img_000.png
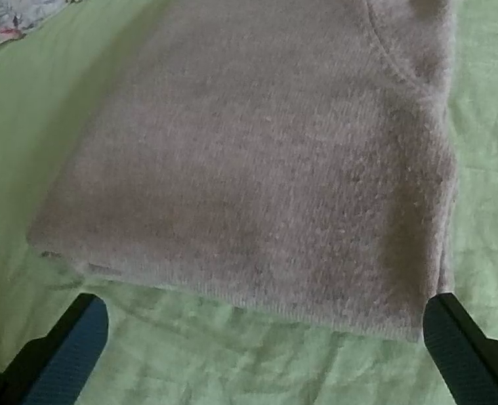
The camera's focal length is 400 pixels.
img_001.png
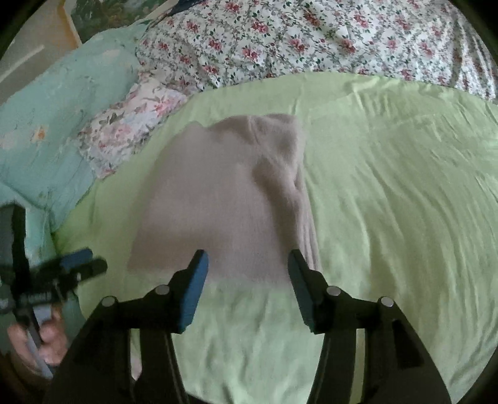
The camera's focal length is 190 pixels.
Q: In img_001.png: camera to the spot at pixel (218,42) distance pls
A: The z-distance from the camera to the spot at pixel (218,42) is 443 millimeters.
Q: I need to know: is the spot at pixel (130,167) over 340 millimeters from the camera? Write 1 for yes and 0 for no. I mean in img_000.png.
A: 0
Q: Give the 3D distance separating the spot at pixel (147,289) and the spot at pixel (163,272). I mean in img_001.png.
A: Between the spot at pixel (147,289) and the spot at pixel (163,272), the distance is 86 millimeters.
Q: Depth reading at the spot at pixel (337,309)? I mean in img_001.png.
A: The spot at pixel (337,309) appears at a camera distance of 63 millimeters.
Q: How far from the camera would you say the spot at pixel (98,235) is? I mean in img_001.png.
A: Along the camera's viewing axis, the spot at pixel (98,235) is 350 millimeters out.
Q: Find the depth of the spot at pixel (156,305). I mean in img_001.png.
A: From the lens, the spot at pixel (156,305) is about 66 millimeters away.
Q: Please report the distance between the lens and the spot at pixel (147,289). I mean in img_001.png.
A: The camera sees the spot at pixel (147,289) at a depth of 233 millimeters.
